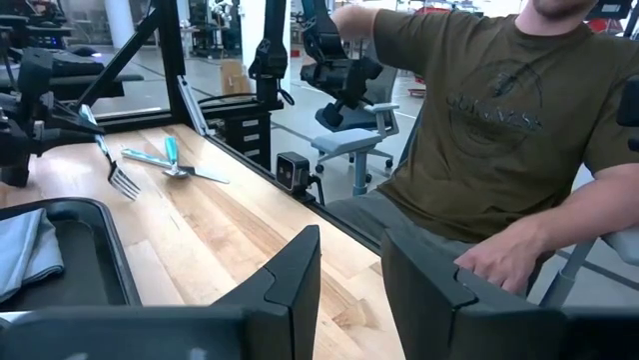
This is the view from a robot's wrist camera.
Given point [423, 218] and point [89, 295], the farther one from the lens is point [423, 218].
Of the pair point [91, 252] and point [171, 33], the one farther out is point [171, 33].
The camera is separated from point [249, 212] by 43.0 cm.
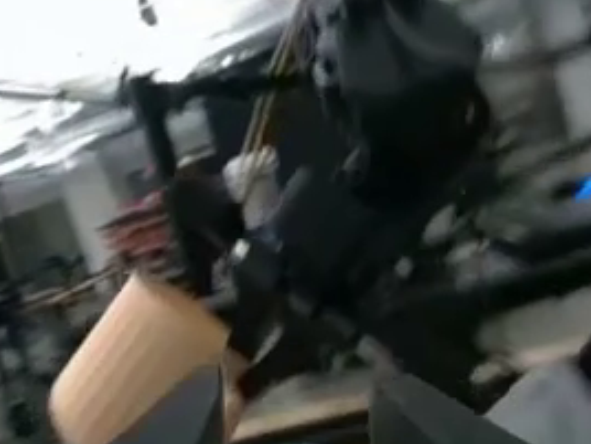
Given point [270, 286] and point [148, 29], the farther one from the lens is point [148, 29].
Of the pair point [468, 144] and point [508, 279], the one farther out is point [508, 279].
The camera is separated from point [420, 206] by 36.4 cm.
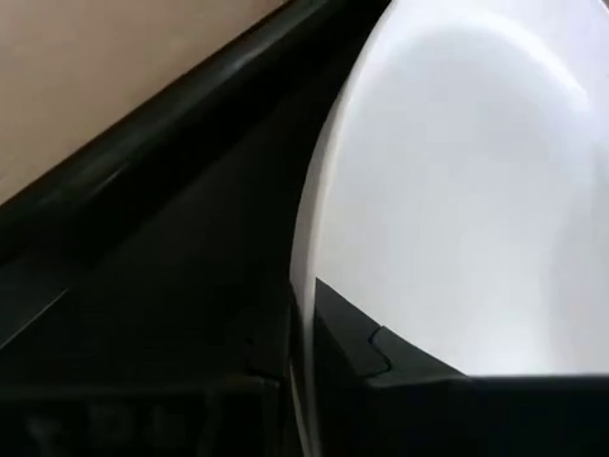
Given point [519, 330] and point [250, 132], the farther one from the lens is point [519, 330].
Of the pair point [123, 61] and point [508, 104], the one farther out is point [508, 104].
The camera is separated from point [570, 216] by 20.2 cm.
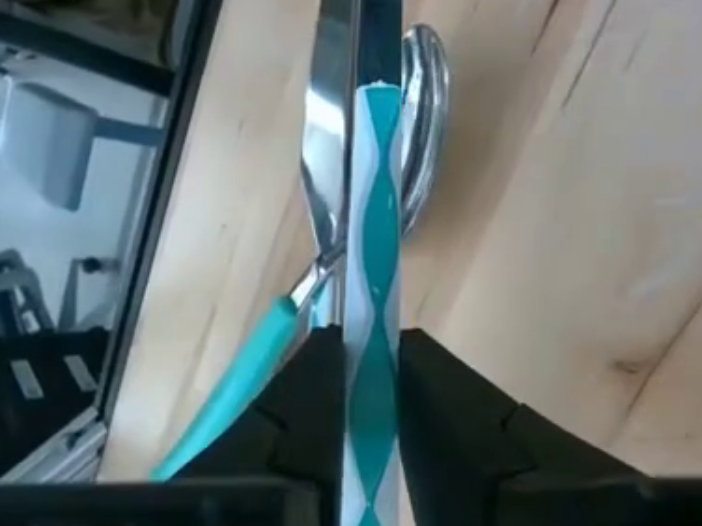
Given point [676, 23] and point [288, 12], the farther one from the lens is point [288, 12].
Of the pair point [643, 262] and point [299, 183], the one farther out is point [299, 183].
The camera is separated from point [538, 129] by 13.4 cm.
